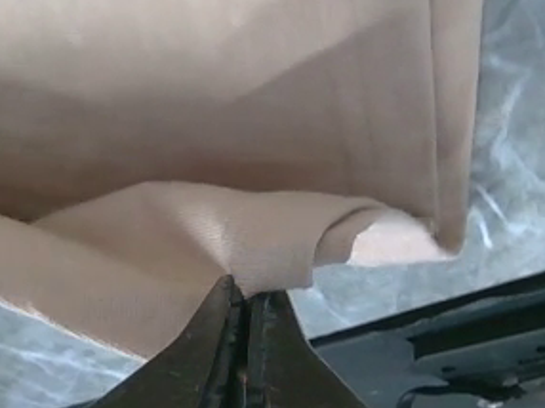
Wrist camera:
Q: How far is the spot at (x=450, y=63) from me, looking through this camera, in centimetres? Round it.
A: That's 16 centimetres.
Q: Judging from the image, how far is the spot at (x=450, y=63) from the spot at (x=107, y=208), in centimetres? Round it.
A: It comes to 10 centimetres.
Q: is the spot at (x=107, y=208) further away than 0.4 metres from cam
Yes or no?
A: no
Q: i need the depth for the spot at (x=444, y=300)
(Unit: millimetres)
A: Approximately 259 millimetres.
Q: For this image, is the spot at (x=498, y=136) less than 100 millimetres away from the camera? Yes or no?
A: no
